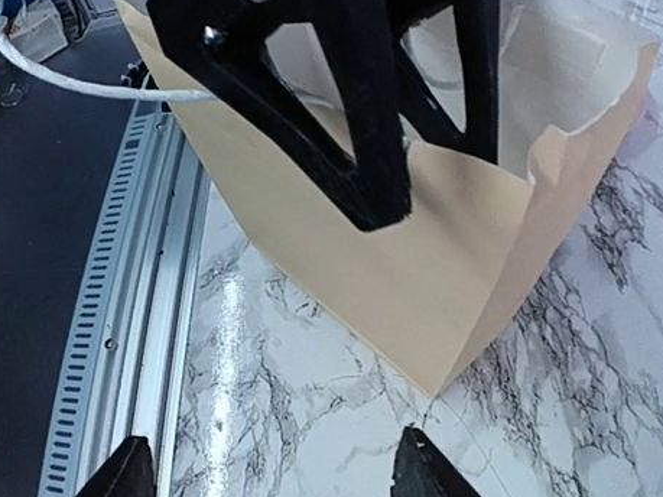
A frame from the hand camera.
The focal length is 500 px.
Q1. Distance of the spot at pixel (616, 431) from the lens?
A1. 33.3 cm

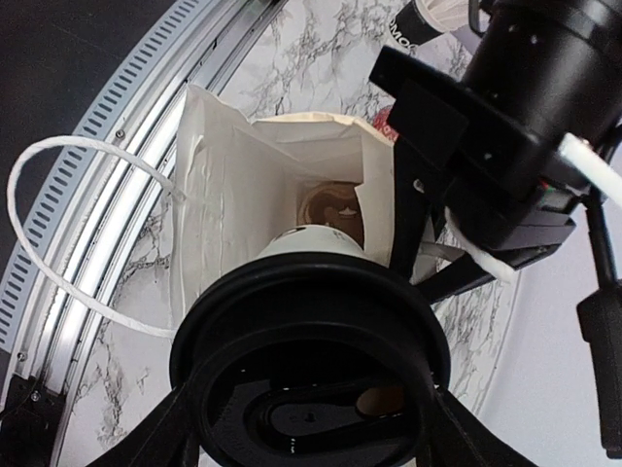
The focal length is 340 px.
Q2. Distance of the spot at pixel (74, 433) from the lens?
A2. 27.5 cm

